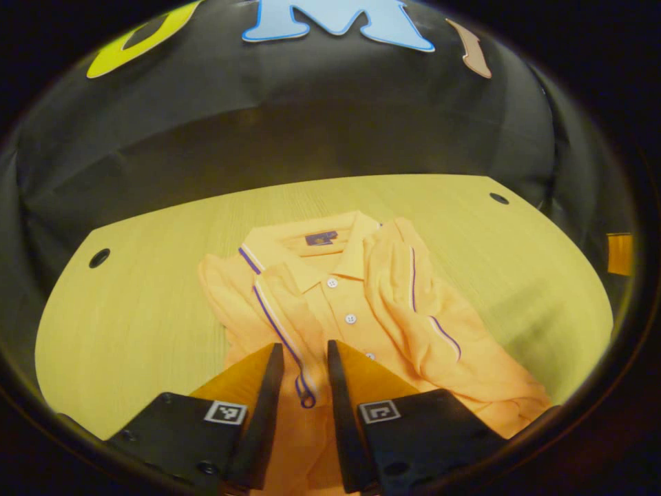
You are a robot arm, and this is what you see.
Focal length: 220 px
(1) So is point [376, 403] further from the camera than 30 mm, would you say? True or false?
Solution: True.
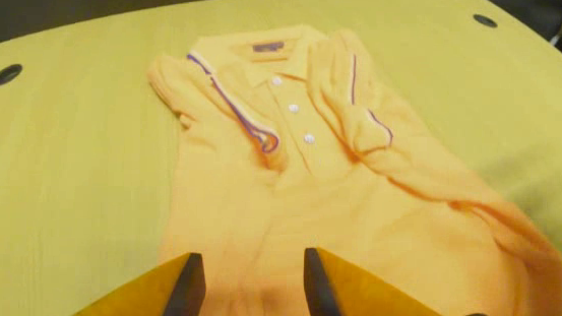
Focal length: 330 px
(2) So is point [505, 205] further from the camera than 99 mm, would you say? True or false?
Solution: True.
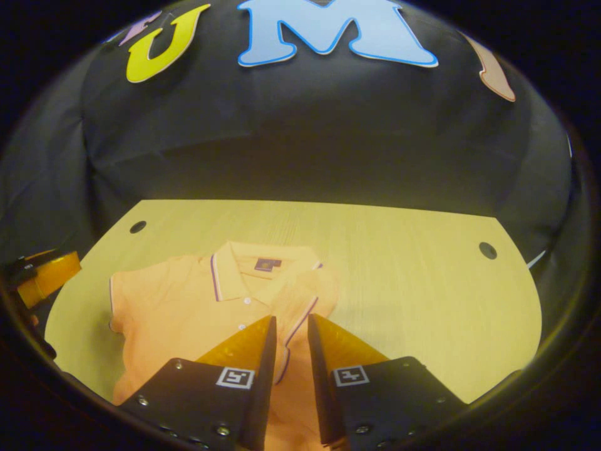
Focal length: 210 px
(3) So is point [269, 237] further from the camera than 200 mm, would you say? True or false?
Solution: True.
